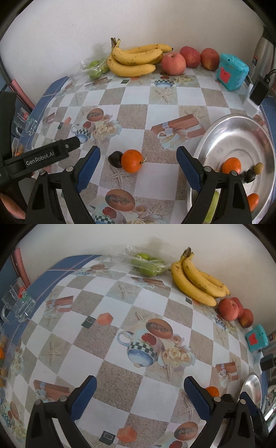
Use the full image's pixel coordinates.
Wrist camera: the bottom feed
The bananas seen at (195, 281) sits 214mm from the camera.
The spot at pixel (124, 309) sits 198mm from the camera.
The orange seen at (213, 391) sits 130mm from the camera.
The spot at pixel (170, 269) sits 294mm from the camera.
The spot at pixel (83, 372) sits 144mm from the camera.
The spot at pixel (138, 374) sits 157mm from the camera.
